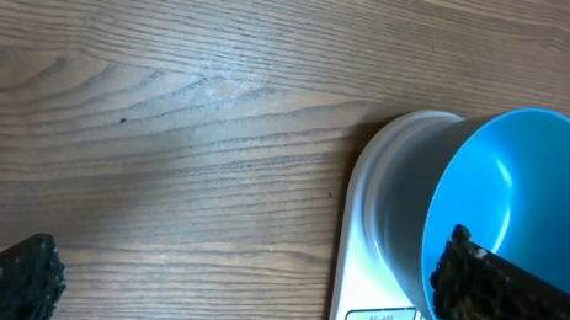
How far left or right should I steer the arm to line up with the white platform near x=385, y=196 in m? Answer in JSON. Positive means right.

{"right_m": 0.089}

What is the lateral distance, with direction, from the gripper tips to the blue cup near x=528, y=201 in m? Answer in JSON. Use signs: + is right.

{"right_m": 0.216}

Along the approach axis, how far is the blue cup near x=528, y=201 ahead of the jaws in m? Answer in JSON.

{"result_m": 0.184}

